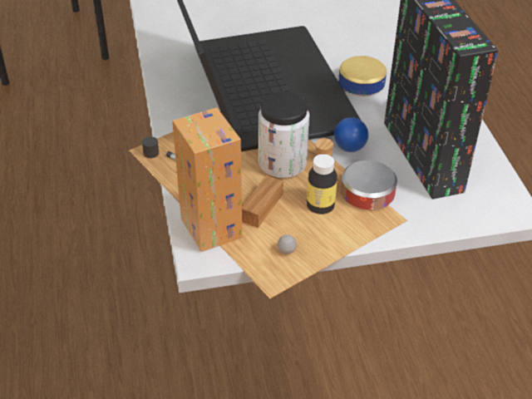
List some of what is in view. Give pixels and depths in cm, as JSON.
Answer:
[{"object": "cap", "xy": [150, 147], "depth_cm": 135.6}]

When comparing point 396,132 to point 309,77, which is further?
point 309,77

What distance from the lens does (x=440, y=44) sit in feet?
3.857

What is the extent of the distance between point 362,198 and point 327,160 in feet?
0.277

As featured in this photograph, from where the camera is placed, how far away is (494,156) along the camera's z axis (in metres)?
1.383

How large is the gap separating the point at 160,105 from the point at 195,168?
0.399 m

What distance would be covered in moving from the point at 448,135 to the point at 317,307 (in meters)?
1.172

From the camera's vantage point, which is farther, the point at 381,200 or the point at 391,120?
the point at 391,120

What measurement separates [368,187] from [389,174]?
0.147 ft

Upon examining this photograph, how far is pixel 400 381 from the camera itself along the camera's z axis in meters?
2.145

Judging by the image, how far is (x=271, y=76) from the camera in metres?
1.520

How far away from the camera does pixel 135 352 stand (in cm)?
220.3

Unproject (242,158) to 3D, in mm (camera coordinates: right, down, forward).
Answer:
(-39, -67, 1373)

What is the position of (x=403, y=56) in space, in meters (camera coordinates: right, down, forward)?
(0.214, -0.222, 1.308)

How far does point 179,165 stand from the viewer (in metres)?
1.180

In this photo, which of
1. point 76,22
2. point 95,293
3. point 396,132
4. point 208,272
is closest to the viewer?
point 208,272

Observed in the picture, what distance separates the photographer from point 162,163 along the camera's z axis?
1.363 meters

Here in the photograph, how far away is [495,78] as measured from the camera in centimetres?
311.3
